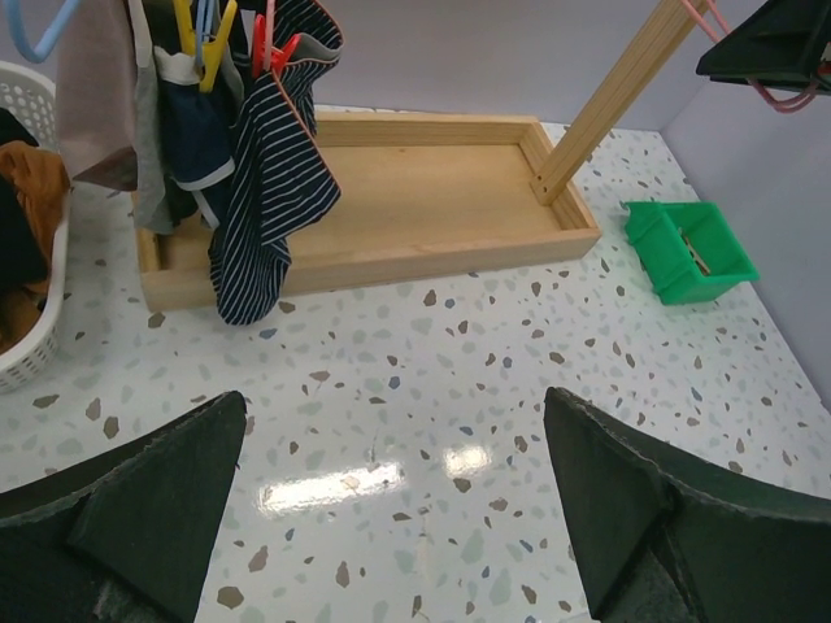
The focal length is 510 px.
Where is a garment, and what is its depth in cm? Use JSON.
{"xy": [283, 187], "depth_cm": 35.0}
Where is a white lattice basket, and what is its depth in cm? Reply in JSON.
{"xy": [27, 94], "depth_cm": 51.4}
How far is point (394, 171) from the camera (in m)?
0.705
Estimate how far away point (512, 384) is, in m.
0.600
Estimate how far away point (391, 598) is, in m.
0.451
